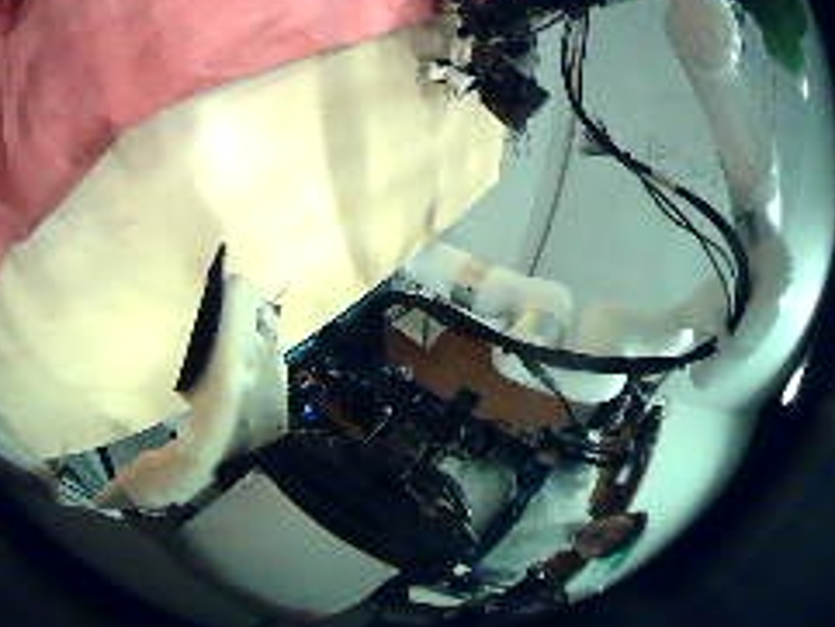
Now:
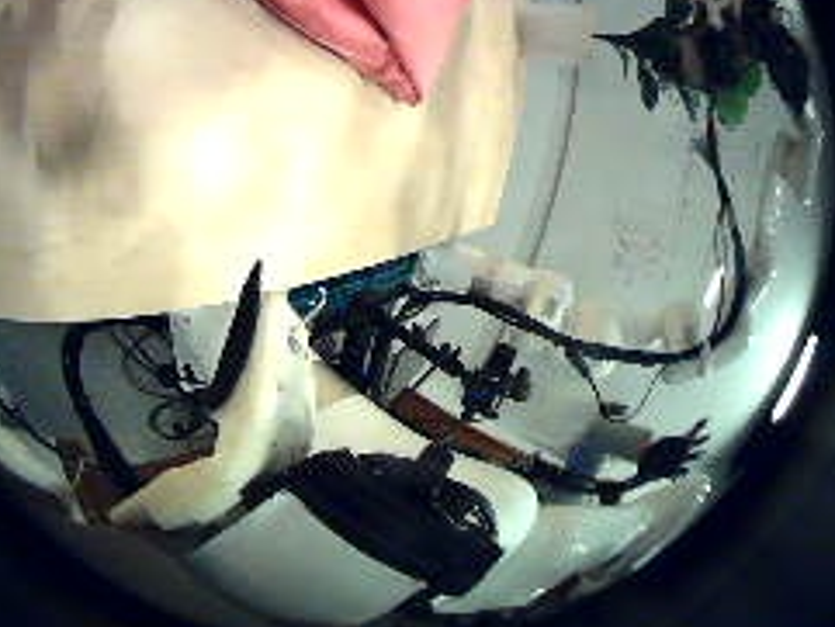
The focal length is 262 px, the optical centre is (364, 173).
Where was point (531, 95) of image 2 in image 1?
out of view
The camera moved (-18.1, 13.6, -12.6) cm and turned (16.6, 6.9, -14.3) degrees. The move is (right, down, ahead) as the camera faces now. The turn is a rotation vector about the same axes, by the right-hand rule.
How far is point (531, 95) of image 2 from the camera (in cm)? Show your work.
In image 1: out of view, so can't triangulate
Depth by eye ≈ 110.4 cm
